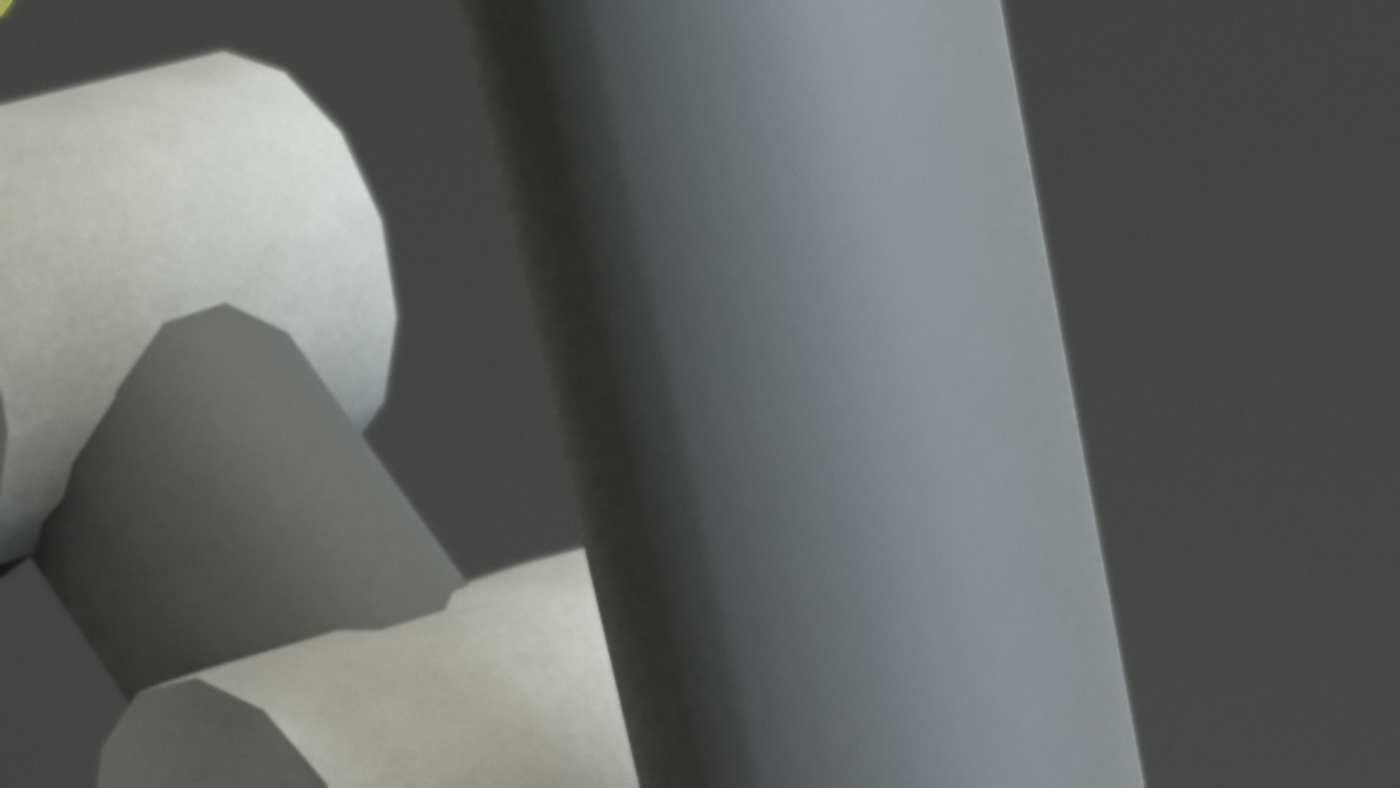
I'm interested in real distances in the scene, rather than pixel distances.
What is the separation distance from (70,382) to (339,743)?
0.096m

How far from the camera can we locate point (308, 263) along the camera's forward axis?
1.043 m

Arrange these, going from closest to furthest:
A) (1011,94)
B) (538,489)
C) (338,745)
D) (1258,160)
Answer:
(1011,94), (338,745), (538,489), (1258,160)

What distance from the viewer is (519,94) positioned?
0.794 metres

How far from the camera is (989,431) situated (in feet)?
2.670

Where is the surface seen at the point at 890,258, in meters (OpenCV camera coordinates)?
(0.028, -0.020, 0.793)

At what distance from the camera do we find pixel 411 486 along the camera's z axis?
66.08 inches

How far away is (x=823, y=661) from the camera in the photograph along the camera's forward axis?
819mm

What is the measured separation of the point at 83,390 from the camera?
3.313 ft

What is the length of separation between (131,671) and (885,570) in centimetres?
24.2

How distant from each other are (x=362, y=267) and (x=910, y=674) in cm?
25.9

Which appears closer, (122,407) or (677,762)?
(677,762)

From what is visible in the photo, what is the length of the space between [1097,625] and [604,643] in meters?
0.174

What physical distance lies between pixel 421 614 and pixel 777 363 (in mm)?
217

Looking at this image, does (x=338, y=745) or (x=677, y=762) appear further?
(x=338, y=745)

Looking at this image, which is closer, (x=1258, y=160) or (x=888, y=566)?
(x=888, y=566)

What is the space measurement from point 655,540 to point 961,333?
5.7cm

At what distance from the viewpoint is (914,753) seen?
827 millimetres

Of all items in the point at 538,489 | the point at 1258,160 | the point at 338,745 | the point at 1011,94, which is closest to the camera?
the point at 1011,94

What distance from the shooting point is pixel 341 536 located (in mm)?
1004

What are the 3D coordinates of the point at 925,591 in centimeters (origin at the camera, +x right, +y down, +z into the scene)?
(3.4, 3.0, 81.6)

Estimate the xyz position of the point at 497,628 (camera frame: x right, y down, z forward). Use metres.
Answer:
(-0.037, 0.043, 0.994)

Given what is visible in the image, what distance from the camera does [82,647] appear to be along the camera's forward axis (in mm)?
1557
